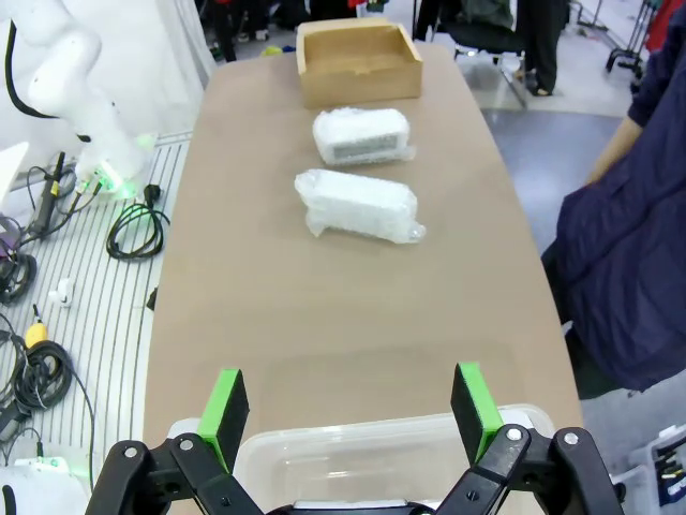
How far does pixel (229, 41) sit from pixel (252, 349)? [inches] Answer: 83.7 in
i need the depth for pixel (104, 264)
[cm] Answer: 76.6 cm
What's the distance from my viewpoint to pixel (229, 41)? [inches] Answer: 77.9 in
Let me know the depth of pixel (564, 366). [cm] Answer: 46.8 cm
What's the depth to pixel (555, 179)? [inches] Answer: 71.0 in
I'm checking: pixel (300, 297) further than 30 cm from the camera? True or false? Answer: true
